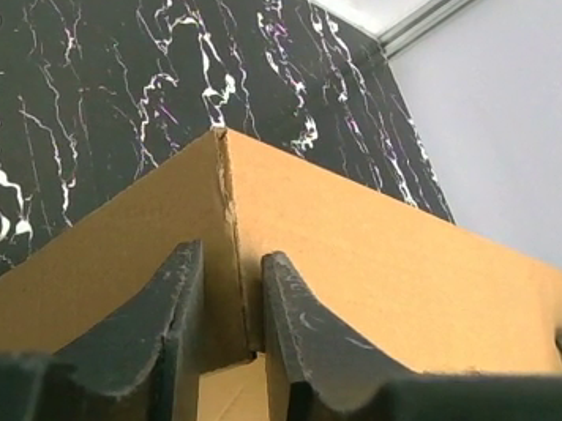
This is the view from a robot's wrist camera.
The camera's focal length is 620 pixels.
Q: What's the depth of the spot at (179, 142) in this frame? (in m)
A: 0.436 meters.
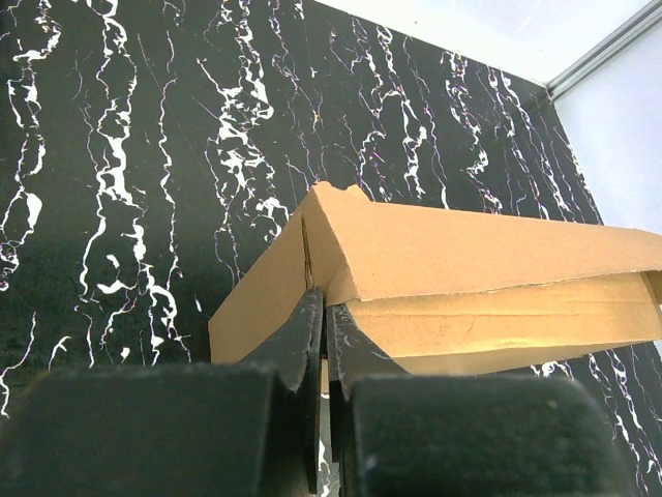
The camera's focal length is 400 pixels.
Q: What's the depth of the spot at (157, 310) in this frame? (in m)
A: 0.294 meters.
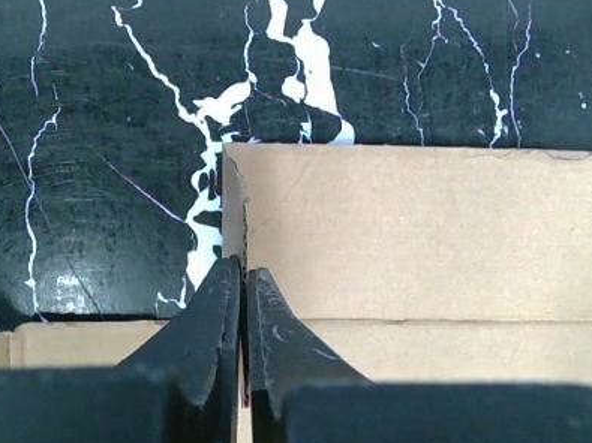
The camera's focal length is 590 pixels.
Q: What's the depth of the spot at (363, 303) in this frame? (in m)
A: 0.201 meters.
